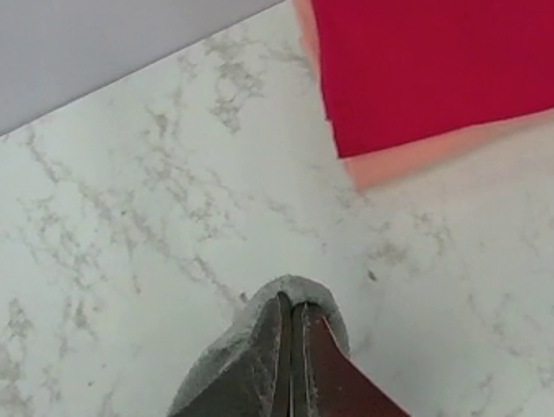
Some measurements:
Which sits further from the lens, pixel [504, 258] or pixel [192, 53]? pixel [192, 53]
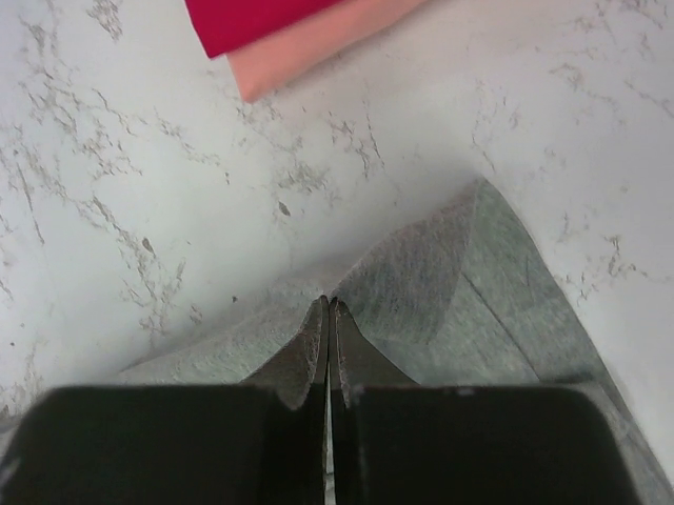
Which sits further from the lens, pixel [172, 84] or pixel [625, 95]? pixel [172, 84]
